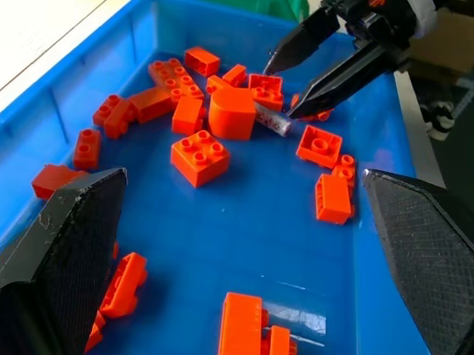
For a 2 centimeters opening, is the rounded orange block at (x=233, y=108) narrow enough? no
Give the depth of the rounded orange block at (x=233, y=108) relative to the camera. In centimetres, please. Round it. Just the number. 25
